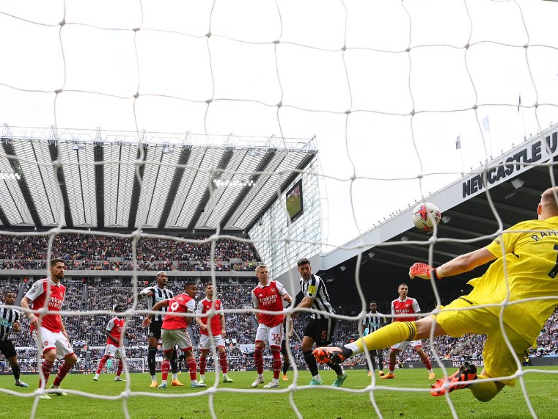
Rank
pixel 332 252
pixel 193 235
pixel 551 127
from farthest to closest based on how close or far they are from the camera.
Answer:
pixel 193 235, pixel 332 252, pixel 551 127

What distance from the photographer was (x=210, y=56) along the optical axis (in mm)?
3754

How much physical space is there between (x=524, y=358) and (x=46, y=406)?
4371mm

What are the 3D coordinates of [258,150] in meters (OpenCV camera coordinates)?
(-0.66, -1.89, 18.76)

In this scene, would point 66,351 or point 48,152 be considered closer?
point 66,351

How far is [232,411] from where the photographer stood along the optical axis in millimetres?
4866

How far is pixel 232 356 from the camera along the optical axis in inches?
1090

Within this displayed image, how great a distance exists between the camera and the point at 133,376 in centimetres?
1609

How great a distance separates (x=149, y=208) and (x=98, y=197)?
295cm

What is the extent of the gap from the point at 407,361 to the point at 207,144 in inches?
793

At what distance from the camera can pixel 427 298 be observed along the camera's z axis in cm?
3619

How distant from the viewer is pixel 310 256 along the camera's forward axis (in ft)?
103

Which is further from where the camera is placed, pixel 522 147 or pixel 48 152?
pixel 48 152

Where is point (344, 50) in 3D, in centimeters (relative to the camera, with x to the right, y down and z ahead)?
(45, -108, 393)

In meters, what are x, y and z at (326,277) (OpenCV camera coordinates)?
(2.73, 3.85, 32.84)

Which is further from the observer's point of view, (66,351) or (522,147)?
(522,147)

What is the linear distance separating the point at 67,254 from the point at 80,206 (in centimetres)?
491

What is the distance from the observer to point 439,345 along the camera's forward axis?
2495 cm

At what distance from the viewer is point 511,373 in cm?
369

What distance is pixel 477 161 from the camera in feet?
63.4

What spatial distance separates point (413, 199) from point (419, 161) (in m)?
16.2

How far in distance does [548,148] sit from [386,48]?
133 centimetres

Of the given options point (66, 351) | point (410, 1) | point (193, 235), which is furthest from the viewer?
point (193, 235)
